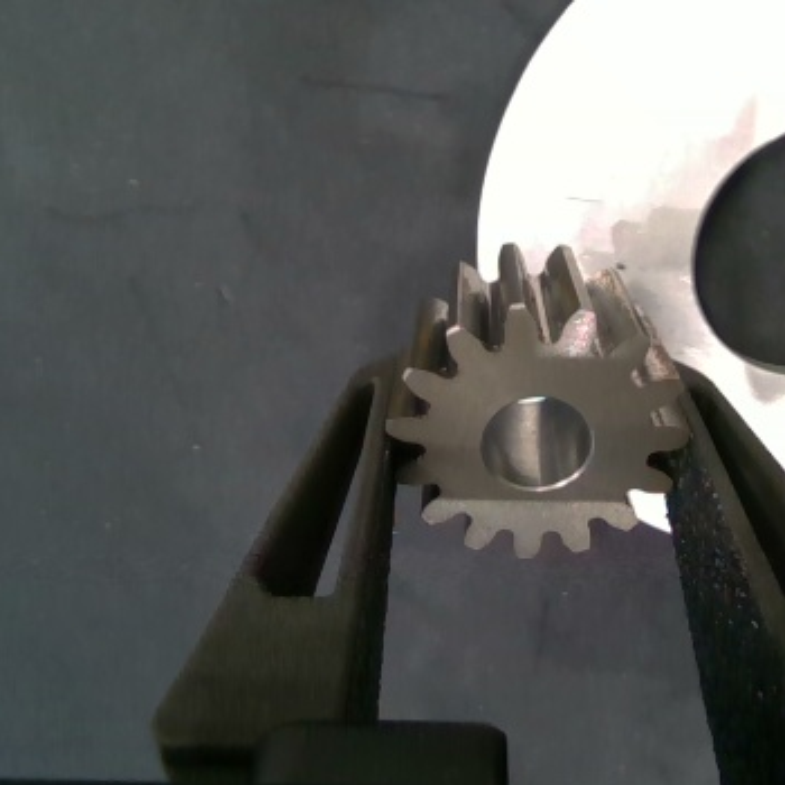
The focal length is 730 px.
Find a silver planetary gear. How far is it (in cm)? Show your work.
Location: (546, 418)
Opposite edges: (478, 545), (617, 274)
Size in pixels = sqrt((617 - 478)^2 + (545 - 274)^2) = 305 px
Physical size: about 4.8 cm
Distance = focal length * physical size / size in pixels = 730 * 4.8 / 305 = 11.5 cm
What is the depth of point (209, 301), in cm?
16.6
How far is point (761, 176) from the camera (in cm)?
14.6
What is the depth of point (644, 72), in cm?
13.7
